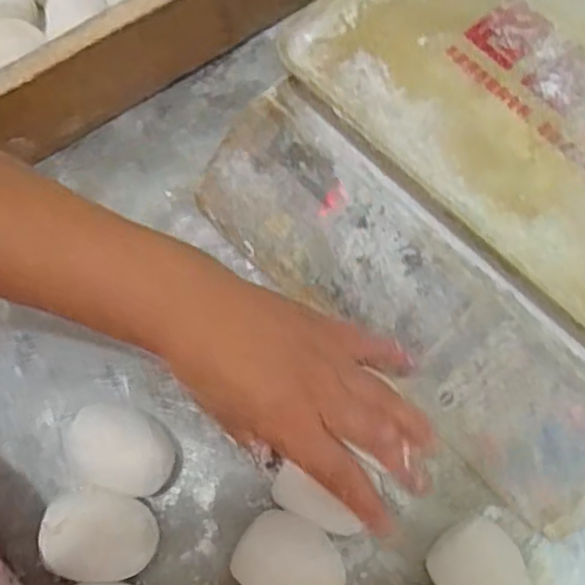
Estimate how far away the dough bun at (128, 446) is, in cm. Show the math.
Edge pixels: (65, 451), (177, 451)
True size ≈ 6.9 cm
Size in the image = 177 − 65 = 112 px
Focal length ≈ 680 px
Distance from the camera = focal length × true size ÷ size in the image = 680 × 6.9 ÷ 112 = 41.9 cm
